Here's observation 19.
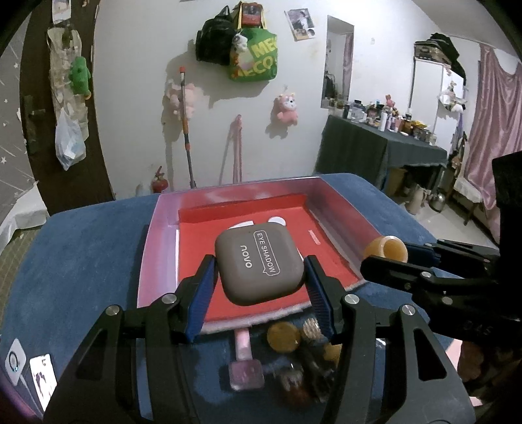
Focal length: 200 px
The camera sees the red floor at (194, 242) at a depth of 12.9 inches.
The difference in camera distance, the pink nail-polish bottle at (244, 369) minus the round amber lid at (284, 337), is -1.4 inches.
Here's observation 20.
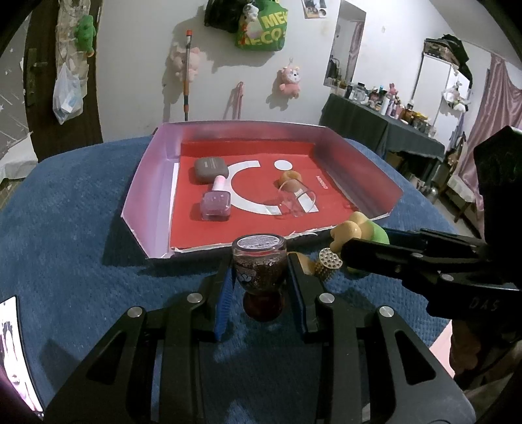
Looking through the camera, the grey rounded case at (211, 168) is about 11.2 inches away.
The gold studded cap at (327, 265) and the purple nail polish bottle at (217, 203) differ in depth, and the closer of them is the gold studded cap.
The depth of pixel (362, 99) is 52.0 inches.
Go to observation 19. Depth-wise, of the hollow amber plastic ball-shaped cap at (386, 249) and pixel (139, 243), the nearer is the hollow amber plastic ball-shaped cap at (386, 249).
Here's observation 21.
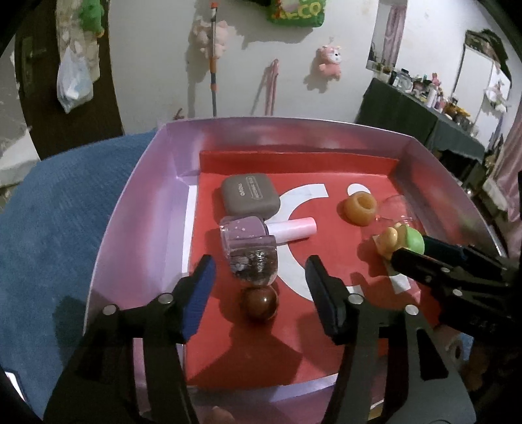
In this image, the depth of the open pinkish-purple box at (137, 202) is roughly 4.6 inches.
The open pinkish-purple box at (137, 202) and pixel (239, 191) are 3.5 inches apart.
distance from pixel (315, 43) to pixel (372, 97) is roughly 23.5 inches
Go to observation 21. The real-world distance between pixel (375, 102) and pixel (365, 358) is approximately 64.9 inches.
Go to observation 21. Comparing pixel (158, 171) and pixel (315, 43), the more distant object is pixel (315, 43).
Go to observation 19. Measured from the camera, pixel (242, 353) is 6.8 inches away.
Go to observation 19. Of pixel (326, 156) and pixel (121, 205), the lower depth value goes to pixel (121, 205).
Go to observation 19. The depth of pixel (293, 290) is 4.0 inches.
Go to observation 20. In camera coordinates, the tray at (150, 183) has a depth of 8.4 inches.
